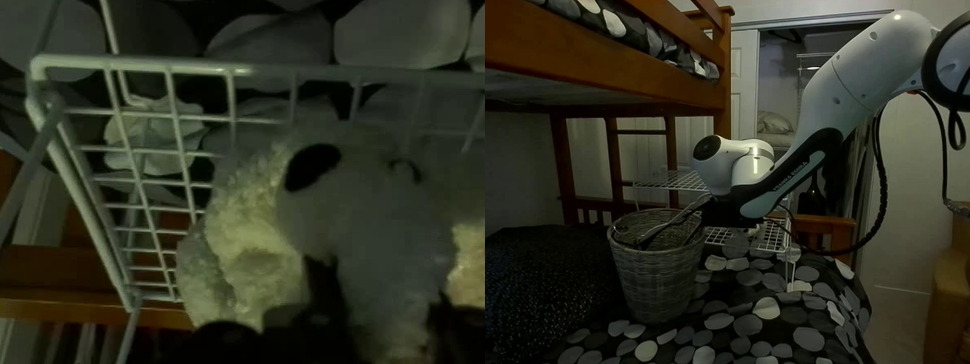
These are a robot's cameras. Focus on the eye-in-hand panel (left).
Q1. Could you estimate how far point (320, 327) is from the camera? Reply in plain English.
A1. 12.2 cm.

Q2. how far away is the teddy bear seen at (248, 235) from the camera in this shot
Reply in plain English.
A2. About 17.8 cm from the camera.

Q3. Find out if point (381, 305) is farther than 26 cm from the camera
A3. No

